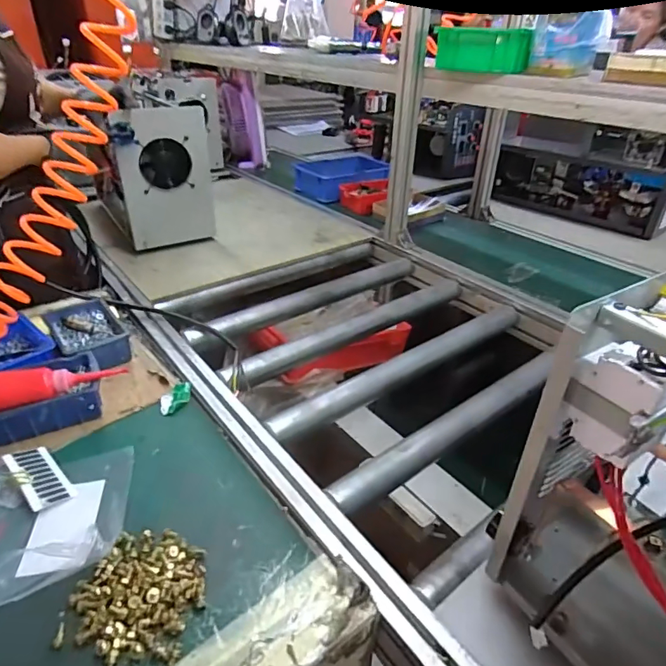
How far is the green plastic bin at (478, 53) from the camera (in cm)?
90.6
